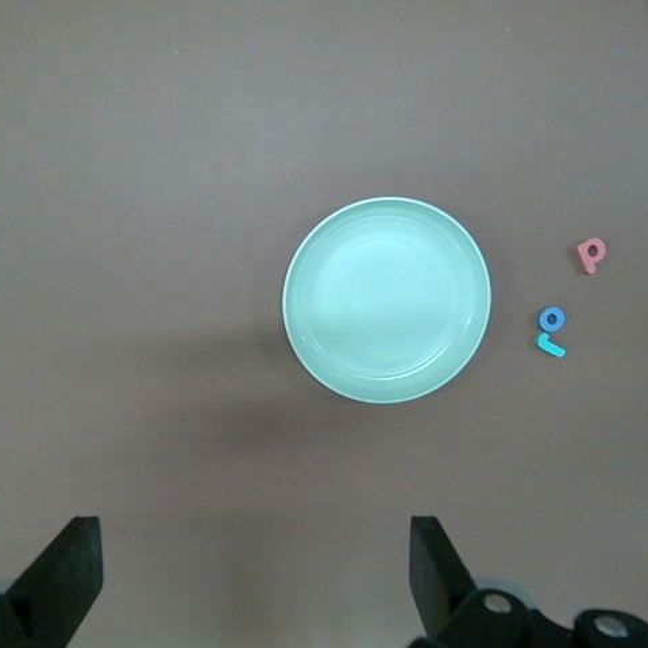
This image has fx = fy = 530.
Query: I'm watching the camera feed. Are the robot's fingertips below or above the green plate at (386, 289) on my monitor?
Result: below
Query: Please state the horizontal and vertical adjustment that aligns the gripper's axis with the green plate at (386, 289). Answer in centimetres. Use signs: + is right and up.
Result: [10.4, 7.1]
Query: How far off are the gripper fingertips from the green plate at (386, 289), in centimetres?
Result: 37.8
